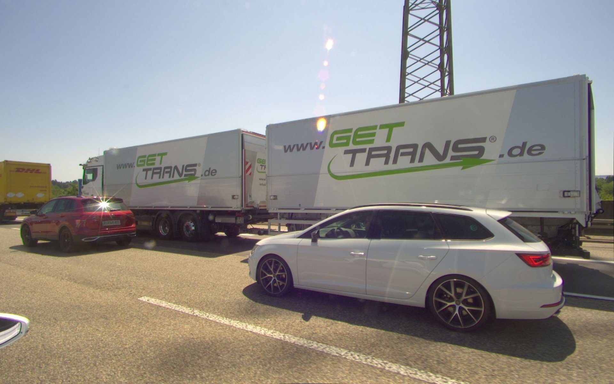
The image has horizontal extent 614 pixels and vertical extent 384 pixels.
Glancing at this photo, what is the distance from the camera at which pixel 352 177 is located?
7.93 m

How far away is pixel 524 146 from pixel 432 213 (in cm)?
357

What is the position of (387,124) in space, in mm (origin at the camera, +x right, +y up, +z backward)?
(1908, 1674, -7505)

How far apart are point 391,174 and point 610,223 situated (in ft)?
30.8

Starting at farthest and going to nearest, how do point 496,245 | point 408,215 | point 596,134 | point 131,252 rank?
point 131,252 > point 596,134 > point 408,215 > point 496,245

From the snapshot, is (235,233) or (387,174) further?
(235,233)

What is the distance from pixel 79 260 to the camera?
26.1 feet

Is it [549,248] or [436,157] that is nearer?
[549,248]

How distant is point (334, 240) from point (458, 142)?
399 centimetres

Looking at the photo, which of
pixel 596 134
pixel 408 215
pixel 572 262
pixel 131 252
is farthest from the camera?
pixel 131 252

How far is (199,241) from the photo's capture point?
37.8 ft

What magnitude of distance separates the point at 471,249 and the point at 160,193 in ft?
37.0

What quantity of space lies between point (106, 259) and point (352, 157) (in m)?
6.73

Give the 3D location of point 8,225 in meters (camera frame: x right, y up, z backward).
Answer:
(-18.02, -1.58, -18.92)

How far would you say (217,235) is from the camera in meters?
13.4

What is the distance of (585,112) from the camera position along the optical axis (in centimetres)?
564

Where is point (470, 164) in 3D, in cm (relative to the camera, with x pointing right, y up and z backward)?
(341, 68, -657)

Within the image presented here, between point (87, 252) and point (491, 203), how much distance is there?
416 inches

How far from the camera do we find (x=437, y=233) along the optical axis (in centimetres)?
378

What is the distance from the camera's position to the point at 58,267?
707 centimetres

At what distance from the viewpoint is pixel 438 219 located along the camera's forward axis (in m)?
3.90

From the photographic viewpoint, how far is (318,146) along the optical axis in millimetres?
8417

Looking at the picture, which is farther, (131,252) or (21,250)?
(21,250)
